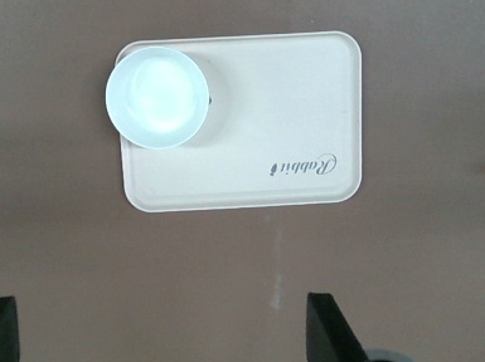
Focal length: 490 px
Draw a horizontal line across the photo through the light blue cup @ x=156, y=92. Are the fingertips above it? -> no
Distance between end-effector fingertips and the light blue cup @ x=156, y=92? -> around 0.444 m
